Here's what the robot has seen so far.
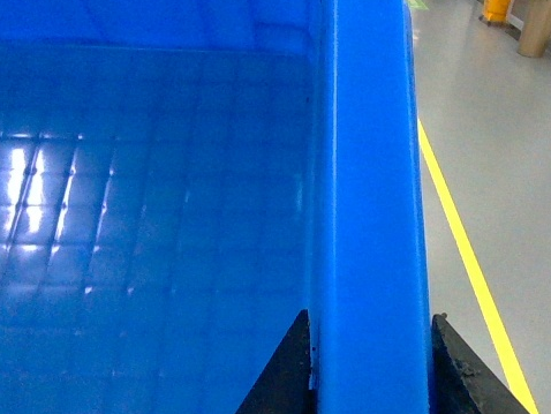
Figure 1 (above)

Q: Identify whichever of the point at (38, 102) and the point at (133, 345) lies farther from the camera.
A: point at (38, 102)
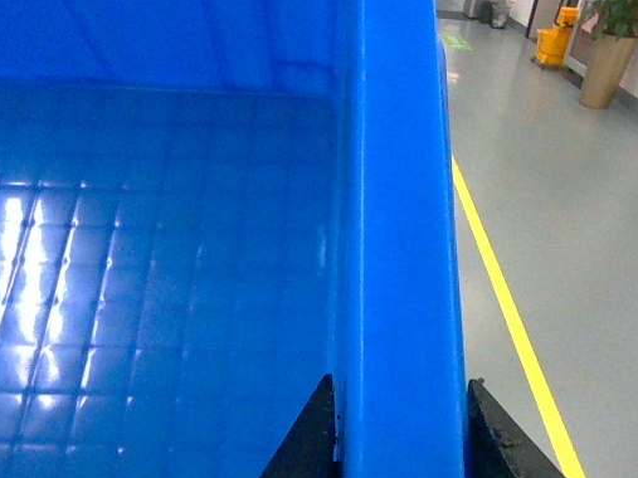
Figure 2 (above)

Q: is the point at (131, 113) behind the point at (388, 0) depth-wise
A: Yes
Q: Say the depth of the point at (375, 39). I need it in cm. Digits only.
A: 10
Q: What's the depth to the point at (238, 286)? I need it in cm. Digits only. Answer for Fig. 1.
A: 23
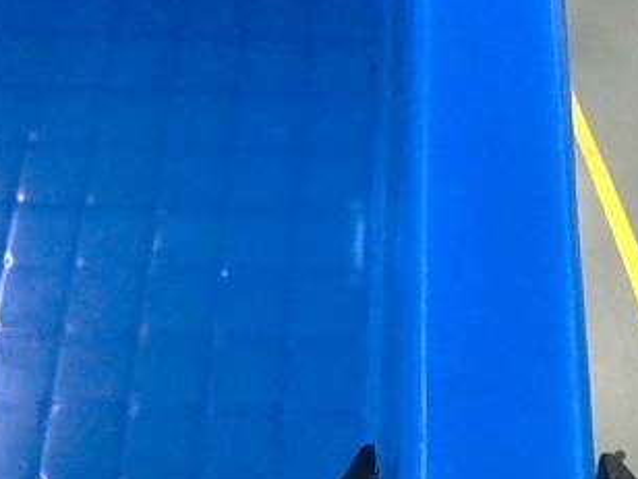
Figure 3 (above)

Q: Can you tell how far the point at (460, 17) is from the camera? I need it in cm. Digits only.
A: 9
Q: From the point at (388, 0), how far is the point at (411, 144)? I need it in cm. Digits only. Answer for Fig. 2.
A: 3
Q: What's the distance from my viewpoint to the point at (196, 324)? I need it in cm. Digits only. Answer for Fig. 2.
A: 23
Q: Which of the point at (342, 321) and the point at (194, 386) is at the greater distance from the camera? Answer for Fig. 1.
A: point at (194, 386)
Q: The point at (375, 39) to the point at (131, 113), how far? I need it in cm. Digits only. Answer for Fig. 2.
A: 22
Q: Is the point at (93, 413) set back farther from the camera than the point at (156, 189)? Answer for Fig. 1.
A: No
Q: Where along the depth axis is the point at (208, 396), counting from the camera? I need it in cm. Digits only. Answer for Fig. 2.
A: 22
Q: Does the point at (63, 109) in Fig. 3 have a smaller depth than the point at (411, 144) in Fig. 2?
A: No
